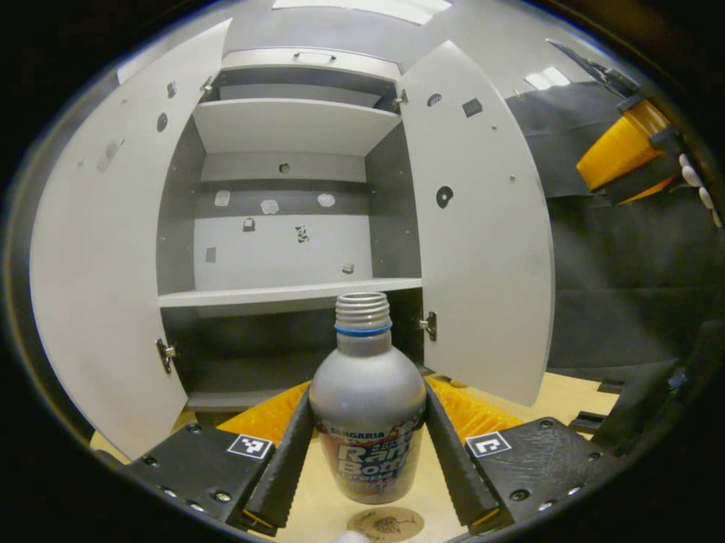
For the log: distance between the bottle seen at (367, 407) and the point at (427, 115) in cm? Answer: Roughly 51.0 cm in a straight line.
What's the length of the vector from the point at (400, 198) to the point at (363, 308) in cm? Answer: 45.3 cm
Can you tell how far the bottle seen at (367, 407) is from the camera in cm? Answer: I'd estimate 9.1 cm.
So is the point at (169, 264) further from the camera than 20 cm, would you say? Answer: yes
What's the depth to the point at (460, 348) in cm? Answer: 34.2 cm from the camera.
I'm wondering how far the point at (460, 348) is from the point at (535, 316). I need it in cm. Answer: Just about 15.0 cm.
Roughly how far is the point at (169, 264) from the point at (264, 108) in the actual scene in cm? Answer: That's roughly 40.7 cm.
